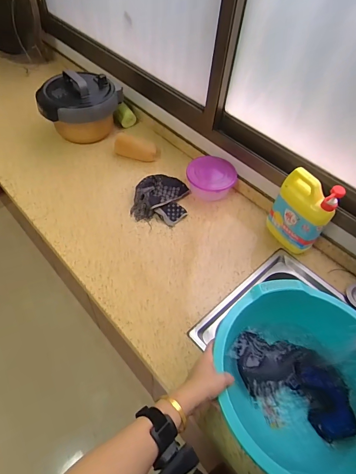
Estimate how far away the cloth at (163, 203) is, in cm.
97.3
